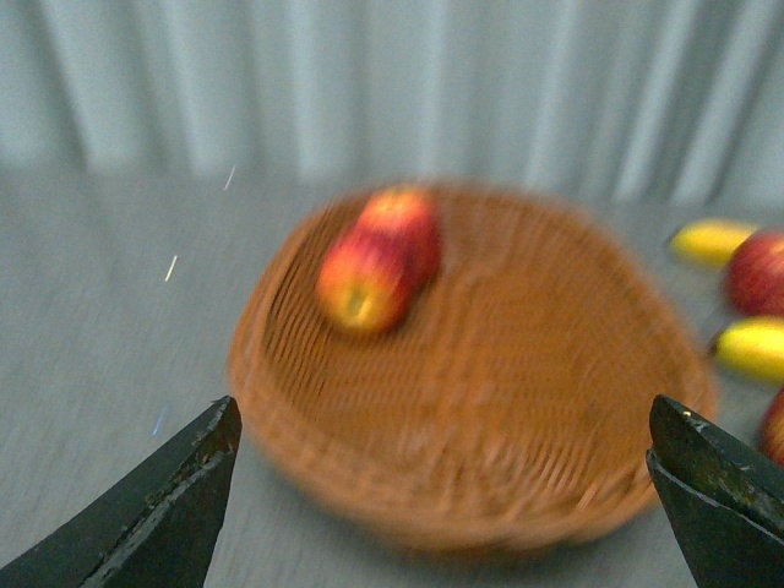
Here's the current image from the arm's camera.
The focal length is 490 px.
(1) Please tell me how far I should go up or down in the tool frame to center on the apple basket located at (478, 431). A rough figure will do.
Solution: 13 centimetres down
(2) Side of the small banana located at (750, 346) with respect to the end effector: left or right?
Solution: right
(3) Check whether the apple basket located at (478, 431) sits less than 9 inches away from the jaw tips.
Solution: yes
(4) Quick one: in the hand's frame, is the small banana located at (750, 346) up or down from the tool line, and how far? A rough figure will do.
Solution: 12 centimetres down
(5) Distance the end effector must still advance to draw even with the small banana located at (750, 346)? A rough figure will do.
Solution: about 19 centimetres
